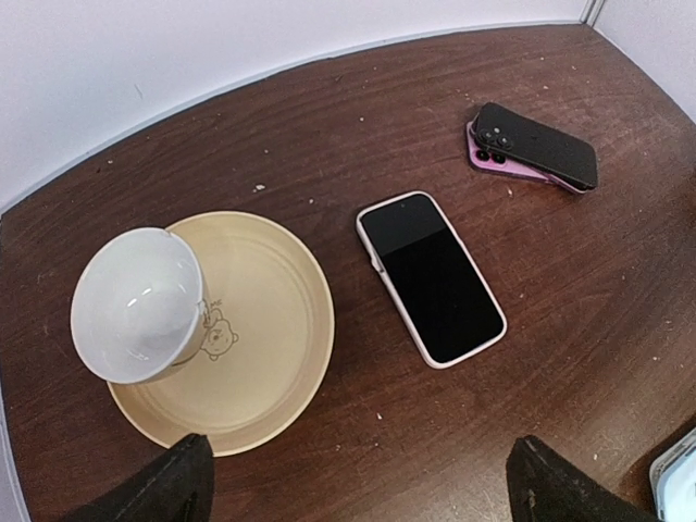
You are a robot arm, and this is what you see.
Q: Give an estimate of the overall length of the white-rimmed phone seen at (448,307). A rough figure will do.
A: 152 mm
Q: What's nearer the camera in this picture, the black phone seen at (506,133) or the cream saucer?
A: the cream saucer
